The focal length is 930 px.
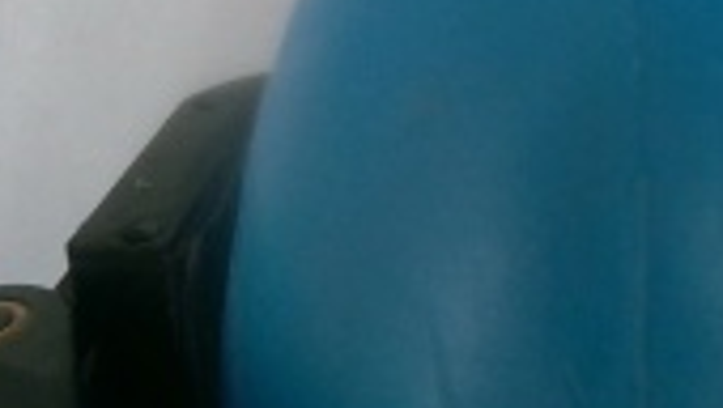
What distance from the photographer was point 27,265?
10.35 inches

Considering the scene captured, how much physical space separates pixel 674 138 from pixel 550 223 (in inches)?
0.44

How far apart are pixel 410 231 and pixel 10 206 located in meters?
0.213

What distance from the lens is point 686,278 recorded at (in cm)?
6.2

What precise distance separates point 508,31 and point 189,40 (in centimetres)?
17.1

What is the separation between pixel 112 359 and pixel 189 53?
0.160m

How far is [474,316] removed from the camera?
0.209ft

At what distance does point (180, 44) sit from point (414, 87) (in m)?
0.170

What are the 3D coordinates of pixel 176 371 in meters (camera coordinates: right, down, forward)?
(-0.015, 0.014, 0.080)

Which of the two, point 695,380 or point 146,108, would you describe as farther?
point 146,108

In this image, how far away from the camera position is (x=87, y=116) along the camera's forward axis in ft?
0.796

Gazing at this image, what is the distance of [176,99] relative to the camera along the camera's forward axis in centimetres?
23.6

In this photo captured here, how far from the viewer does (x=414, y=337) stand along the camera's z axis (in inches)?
2.54

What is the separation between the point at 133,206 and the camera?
83 mm

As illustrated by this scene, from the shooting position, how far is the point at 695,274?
0.062 metres

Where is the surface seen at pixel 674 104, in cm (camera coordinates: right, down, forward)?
(2.3, -0.7, 6.6)

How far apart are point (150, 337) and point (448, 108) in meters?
0.031

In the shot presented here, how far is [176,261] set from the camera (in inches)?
3.08

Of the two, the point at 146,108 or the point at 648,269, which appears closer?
the point at 648,269

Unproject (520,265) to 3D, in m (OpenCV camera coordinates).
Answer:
(0.011, 0.004, 0.064)
